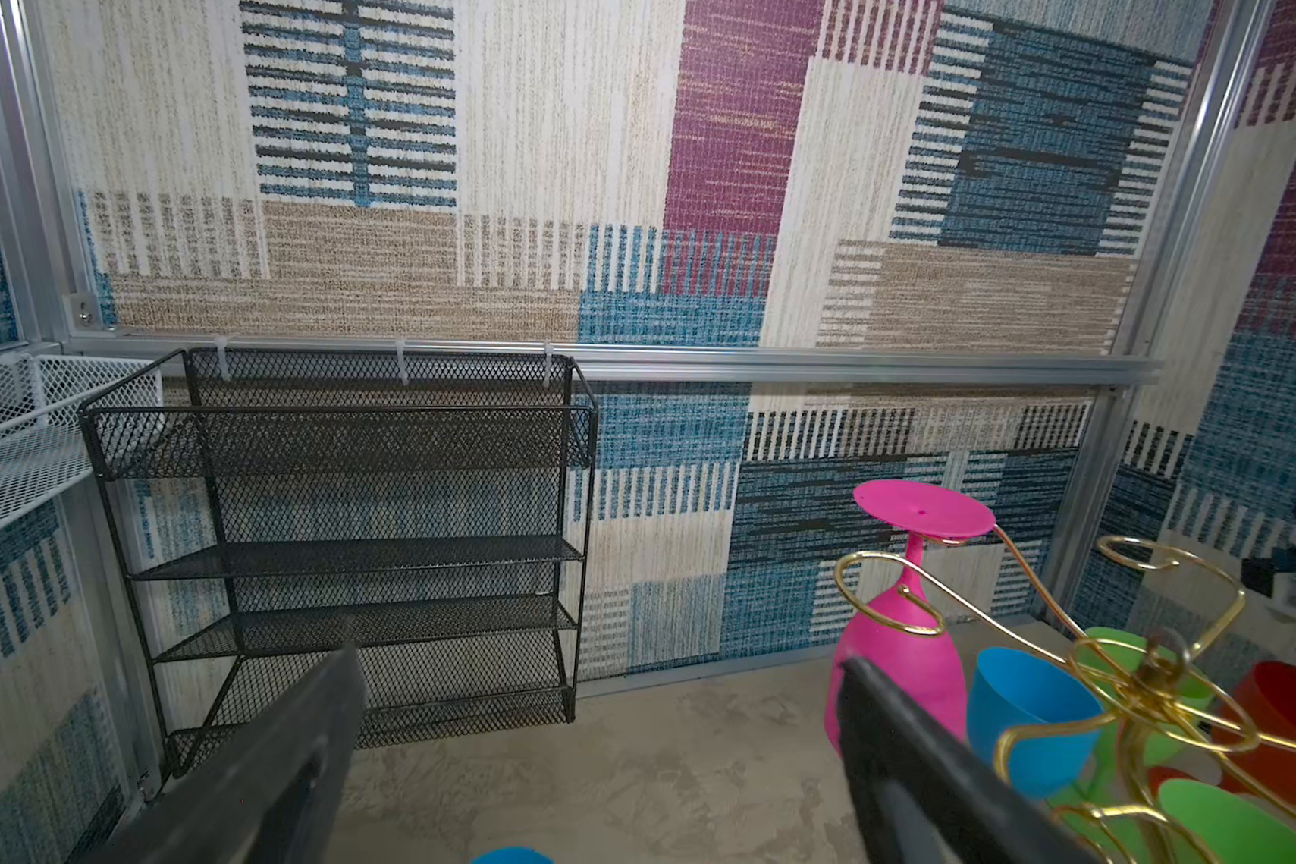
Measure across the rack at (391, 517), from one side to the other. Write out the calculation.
Real size ≈ 33.8 cm
Edges: (331, 351), (383, 743)
Size in the image = √((383 - 331)² + (743 - 351)²) = 395 px
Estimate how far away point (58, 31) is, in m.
0.373
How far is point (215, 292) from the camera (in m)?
0.441
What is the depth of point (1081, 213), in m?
0.636
